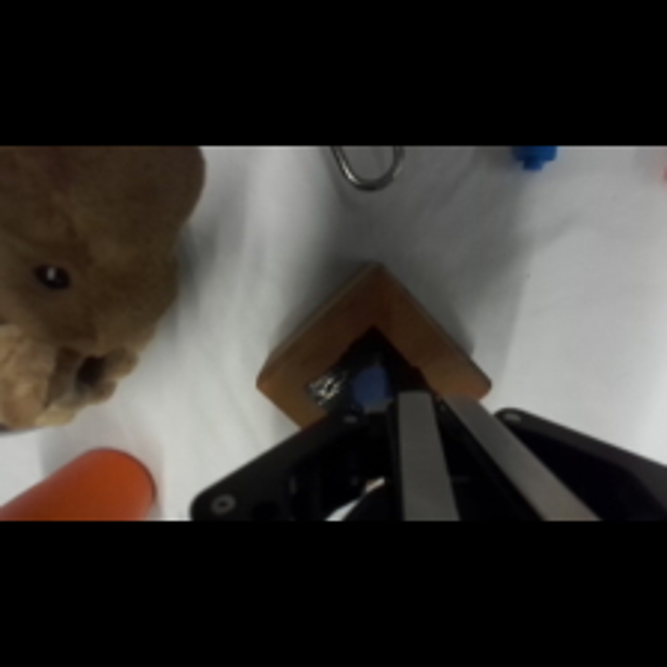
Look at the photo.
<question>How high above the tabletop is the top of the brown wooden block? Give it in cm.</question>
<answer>about 3.7 centimeters</answer>
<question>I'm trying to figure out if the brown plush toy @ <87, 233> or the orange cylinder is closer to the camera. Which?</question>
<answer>the brown plush toy</answer>
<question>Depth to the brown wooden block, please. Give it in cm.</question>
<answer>about 17.3 centimeters</answer>
